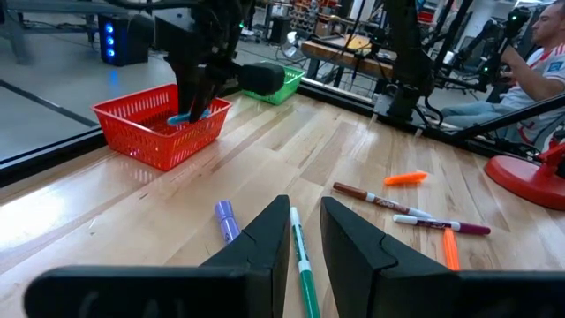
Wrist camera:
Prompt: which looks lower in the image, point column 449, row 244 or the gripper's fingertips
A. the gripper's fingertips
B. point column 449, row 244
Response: B.

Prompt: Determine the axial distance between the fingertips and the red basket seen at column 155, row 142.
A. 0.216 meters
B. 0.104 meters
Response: A.

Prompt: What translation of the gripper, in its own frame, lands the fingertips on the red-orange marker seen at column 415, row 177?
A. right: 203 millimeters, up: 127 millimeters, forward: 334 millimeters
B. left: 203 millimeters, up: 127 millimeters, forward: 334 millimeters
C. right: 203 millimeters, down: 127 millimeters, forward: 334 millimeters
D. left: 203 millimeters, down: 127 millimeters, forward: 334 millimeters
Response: C.

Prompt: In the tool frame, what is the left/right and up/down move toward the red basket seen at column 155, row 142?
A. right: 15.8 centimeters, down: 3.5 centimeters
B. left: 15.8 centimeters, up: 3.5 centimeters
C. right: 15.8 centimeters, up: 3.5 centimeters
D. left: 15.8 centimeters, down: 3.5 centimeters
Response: D.

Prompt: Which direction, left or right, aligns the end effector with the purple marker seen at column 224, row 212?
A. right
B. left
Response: B.

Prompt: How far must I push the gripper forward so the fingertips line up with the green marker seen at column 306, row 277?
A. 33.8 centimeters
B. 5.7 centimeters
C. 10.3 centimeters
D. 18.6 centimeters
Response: C.

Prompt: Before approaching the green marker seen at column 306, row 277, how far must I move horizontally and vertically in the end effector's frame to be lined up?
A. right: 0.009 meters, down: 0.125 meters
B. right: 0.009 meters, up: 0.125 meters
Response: A.

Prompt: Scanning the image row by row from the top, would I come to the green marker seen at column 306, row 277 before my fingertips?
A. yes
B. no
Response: B.

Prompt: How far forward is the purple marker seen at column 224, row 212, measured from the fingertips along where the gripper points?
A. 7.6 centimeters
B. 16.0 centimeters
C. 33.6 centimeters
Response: B.

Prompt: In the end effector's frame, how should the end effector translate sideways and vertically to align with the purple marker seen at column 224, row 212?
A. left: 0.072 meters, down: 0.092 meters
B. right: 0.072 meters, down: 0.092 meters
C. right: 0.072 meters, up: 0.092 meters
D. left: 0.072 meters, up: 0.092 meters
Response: A.

